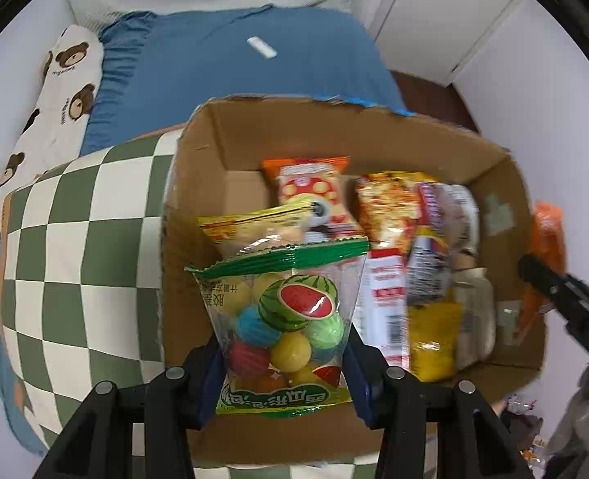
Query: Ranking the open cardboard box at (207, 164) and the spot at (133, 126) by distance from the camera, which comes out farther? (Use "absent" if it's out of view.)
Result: The more distant is the spot at (133, 126).
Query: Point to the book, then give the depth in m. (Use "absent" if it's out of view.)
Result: absent
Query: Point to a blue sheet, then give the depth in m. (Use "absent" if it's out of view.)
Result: (215, 70), 0.710 m
